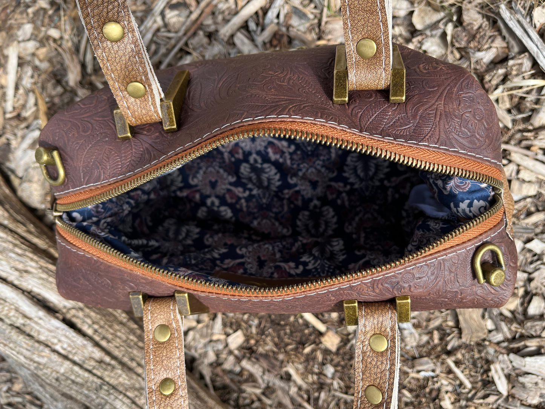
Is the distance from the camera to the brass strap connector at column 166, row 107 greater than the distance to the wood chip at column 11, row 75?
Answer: No
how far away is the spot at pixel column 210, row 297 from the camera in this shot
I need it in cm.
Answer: Depth: 26.4 cm.
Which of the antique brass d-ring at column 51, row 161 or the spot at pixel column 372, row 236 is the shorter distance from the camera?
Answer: The nearer one is the antique brass d-ring at column 51, row 161.
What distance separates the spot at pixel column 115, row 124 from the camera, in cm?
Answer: About 26.0 cm.
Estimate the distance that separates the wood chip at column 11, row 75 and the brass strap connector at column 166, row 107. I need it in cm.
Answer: Looks like 14.9 cm.
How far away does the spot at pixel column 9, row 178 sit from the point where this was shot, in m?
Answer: Its depth is about 0.337 m.
